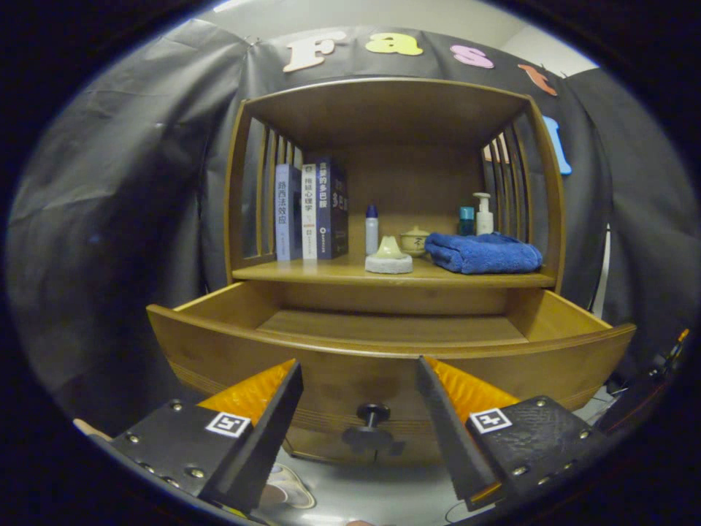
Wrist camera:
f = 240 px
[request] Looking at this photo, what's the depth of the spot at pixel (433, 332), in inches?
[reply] roughly 14.8 inches
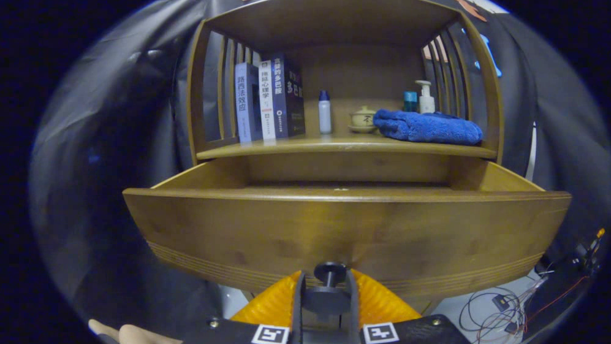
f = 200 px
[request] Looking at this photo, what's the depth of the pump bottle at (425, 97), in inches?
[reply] roughly 17.4 inches
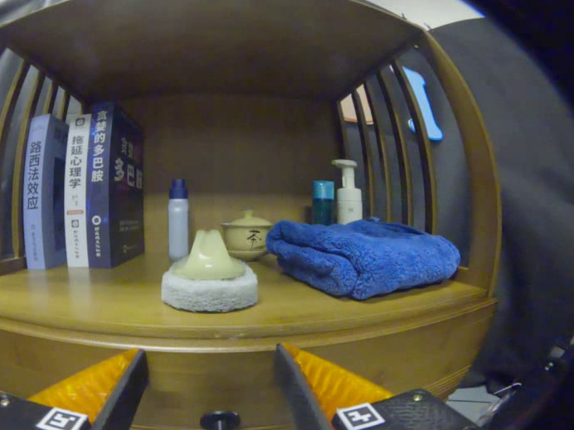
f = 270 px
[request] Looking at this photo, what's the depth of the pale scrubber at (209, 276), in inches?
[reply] roughly 7.0 inches
